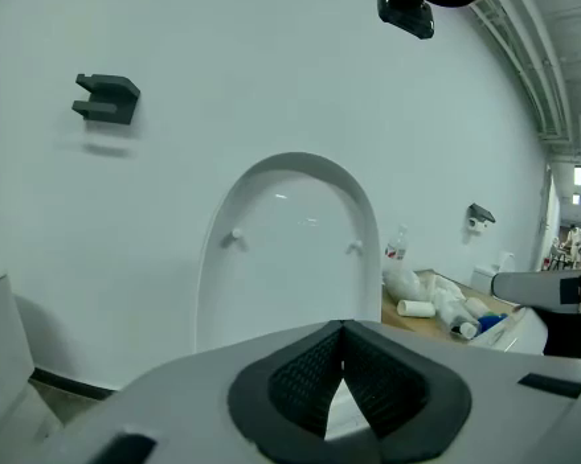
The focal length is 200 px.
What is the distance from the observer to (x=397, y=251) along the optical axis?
60.4 centimetres

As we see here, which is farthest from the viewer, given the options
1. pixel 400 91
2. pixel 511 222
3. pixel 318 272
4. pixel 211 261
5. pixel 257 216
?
pixel 511 222

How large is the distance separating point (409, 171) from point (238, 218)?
71.4cm

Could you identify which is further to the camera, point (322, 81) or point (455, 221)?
point (455, 221)

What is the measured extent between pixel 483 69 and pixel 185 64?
70.41 inches

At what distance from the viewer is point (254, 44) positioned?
48.0cm

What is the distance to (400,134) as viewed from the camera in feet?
2.171

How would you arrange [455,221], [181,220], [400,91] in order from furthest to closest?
[455,221], [400,91], [181,220]

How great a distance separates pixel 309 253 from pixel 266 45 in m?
0.633

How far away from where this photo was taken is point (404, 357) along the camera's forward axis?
0.194ft

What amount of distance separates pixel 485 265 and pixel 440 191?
49.9 cm

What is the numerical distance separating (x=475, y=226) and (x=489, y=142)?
2.074 feet

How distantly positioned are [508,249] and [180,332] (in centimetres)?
243.6

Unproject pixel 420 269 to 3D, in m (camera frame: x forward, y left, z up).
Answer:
(0.818, -0.609, -0.187)

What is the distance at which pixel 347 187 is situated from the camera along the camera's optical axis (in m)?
0.405

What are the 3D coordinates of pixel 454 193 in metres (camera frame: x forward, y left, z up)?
(0.809, -0.845, 0.200)

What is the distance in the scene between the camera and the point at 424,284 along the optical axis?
54.4cm

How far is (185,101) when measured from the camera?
482mm

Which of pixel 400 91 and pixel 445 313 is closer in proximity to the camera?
pixel 445 313

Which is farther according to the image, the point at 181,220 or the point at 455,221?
the point at 455,221

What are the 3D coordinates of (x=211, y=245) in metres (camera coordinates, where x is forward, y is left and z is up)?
(0.308, 0.121, -0.020)

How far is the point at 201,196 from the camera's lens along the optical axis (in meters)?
0.548

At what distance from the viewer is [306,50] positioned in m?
0.517
